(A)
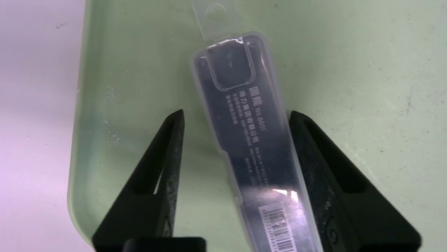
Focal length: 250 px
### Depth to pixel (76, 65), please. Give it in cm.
12.0

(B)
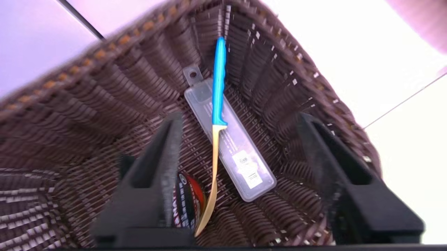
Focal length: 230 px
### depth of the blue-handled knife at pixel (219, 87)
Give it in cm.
19.8

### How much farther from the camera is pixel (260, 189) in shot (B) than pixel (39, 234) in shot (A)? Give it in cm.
5.7

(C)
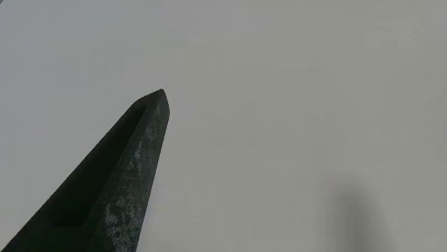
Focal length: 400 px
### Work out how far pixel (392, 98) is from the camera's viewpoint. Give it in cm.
21.2

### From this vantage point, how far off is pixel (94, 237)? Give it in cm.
7.8

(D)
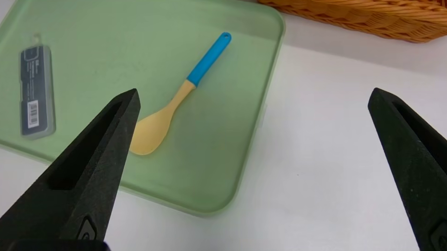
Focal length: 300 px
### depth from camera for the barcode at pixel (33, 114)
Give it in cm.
36.2

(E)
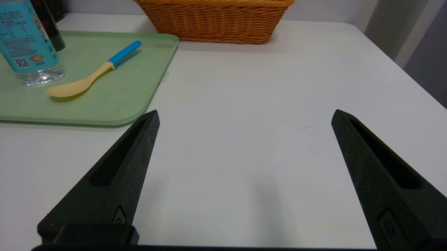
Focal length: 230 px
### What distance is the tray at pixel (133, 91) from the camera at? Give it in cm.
32.0

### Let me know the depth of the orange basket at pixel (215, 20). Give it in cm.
41.5

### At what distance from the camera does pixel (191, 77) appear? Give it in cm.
35.3

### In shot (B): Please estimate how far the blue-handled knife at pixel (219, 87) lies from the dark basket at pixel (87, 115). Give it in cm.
12.0

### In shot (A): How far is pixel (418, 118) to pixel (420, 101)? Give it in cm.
0.8

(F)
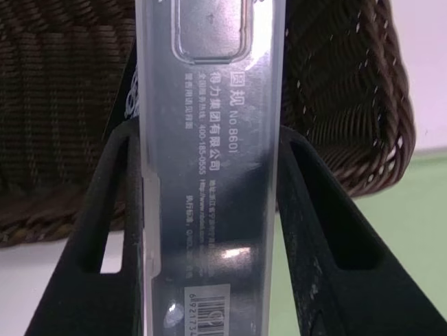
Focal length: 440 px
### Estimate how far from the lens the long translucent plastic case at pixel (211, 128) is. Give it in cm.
13.6

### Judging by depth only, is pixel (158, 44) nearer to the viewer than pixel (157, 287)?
Yes.

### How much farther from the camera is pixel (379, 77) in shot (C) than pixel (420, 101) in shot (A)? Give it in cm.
10.8

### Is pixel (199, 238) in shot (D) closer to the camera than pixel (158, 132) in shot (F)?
No.

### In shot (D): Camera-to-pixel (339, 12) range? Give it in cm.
33.8

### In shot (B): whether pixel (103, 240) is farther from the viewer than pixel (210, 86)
No.

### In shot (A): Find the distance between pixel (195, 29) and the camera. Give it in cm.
11.1

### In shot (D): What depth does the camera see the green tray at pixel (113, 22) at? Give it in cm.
41.0

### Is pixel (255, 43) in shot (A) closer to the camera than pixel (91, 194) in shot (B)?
Yes.

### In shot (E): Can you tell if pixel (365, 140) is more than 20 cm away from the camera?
No.

